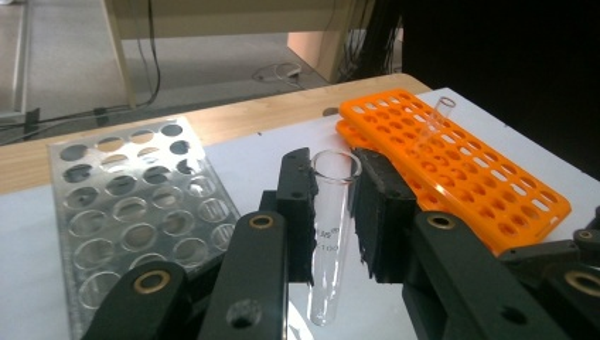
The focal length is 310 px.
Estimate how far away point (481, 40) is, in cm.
107.2
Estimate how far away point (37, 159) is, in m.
0.334
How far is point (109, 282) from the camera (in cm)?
16.2
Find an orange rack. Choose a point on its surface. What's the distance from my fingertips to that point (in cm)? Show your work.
Where the fingertips would meet: at (325, 190), depth: about 11.4 cm
Orange rack: at (459, 163), depth: about 32.9 cm
Forward = object depth - fingertip depth = 32.9 - 11.4 = 21.5 cm
Right of the fingertips: about 16.2 cm
Down from the fingertips: about -1.5 cm
Distance = sqrt(forward^2 + right^2 + down^2) = sqrt(21.5^2 + 16.2^2 + (-1.5)^2) = 27.0 cm
